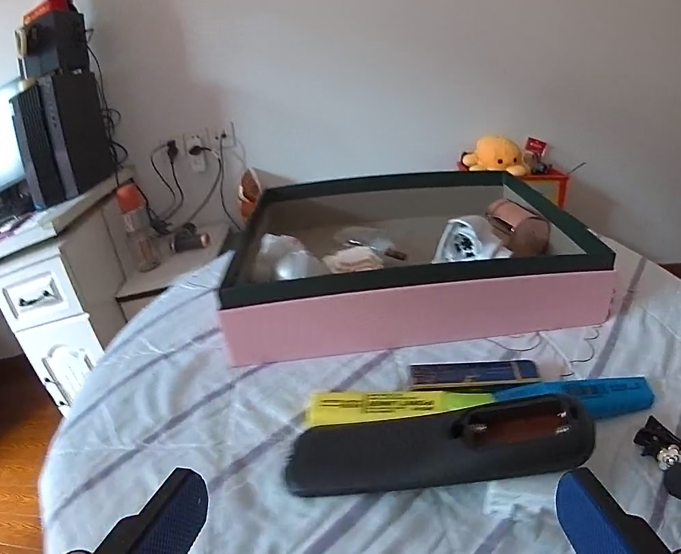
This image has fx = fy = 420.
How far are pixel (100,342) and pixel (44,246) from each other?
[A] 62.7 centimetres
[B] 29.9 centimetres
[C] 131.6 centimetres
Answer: [B] 29.9 centimetres
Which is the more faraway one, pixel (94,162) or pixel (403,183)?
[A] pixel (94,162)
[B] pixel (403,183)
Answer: [A] pixel (94,162)
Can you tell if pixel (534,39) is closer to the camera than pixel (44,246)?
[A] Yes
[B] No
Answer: [B] No
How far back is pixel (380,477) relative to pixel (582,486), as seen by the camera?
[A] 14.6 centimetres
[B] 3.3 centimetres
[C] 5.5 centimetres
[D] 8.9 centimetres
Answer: [D] 8.9 centimetres
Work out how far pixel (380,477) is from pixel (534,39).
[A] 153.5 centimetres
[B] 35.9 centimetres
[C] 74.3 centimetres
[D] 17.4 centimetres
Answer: [A] 153.5 centimetres
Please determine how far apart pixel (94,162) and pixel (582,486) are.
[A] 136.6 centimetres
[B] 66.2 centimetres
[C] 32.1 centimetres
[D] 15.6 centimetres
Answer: [A] 136.6 centimetres
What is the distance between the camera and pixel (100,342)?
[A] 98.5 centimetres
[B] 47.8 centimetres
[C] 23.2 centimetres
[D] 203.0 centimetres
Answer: [A] 98.5 centimetres
